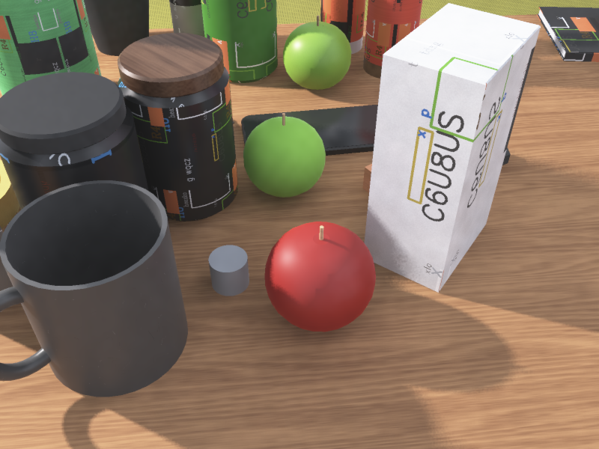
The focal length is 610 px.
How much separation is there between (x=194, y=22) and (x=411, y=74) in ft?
1.38

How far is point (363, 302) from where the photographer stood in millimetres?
388

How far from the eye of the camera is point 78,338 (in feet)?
1.11

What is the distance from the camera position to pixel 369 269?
1.277 feet

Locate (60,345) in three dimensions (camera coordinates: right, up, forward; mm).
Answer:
(-136, -69, 347)

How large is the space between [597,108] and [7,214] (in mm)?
573

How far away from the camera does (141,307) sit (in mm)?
343

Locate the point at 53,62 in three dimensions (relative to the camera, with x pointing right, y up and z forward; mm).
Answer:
(-204, 134, 506)

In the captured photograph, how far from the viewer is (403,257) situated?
44.1cm

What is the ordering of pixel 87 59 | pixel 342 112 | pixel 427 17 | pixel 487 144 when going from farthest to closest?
1. pixel 427 17
2. pixel 342 112
3. pixel 87 59
4. pixel 487 144

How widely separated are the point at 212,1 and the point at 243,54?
2.38 inches

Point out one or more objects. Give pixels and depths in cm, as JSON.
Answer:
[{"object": "cap", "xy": [229, 270], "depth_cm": 42.4}, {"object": "jar", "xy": [182, 122], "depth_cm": 43.1}, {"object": "box", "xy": [443, 138], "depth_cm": 36.4}]

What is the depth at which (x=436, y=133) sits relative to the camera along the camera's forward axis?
1.198ft

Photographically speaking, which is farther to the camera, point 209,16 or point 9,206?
point 209,16

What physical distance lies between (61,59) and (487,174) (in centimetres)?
35.4

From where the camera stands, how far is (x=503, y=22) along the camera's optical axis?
0.39m

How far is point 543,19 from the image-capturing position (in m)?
0.78

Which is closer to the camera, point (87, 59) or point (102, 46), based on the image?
point (87, 59)
